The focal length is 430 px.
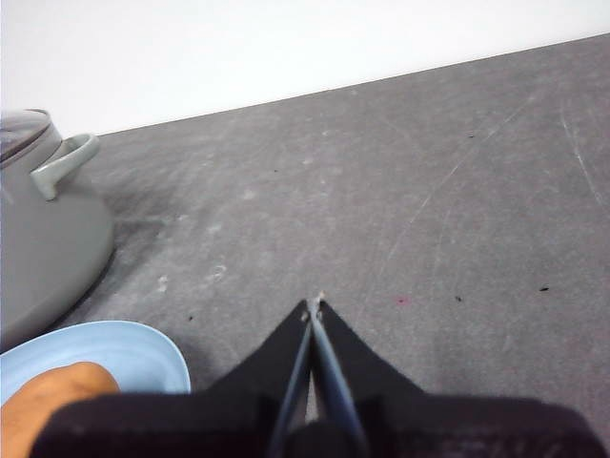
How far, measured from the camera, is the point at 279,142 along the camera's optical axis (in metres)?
0.580

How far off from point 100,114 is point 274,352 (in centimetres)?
83.1

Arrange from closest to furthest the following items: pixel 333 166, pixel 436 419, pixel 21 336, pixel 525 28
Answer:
pixel 436 419
pixel 21 336
pixel 333 166
pixel 525 28

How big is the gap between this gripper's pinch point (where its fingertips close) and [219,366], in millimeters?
173

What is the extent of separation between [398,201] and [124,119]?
0.611m

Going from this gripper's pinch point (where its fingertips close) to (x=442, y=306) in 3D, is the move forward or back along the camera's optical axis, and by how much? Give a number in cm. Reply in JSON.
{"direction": "forward", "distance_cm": 14.5}

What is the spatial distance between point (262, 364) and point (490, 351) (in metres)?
0.197

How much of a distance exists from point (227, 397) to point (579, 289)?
27.3cm

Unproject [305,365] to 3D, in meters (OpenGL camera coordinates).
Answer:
(-0.002, -0.035, -0.109)

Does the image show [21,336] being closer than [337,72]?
Yes

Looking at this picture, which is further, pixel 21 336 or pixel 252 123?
pixel 252 123

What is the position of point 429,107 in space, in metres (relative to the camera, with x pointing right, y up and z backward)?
(0.151, 0.156, -0.559)

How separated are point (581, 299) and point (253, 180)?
1.145ft

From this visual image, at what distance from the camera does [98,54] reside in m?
0.729

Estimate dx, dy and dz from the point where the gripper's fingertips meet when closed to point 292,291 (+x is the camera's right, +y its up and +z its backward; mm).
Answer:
(-16, -23, -192)

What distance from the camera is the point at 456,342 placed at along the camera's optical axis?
255 mm

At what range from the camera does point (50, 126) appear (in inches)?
14.15

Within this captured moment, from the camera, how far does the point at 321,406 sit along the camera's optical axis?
112 mm

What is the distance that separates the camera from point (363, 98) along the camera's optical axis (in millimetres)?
648

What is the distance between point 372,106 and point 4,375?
0.516 metres

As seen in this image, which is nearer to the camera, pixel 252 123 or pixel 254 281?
pixel 254 281

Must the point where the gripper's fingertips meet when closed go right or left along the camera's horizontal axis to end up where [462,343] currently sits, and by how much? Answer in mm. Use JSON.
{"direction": "right", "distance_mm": 88}

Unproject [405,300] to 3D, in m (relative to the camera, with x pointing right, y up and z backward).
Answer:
(0.063, -0.049, -0.291)

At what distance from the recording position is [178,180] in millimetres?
552

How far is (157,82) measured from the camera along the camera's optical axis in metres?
0.749

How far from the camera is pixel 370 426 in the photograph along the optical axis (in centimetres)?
6.5

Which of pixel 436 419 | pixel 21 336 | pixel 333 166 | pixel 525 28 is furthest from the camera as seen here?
pixel 525 28
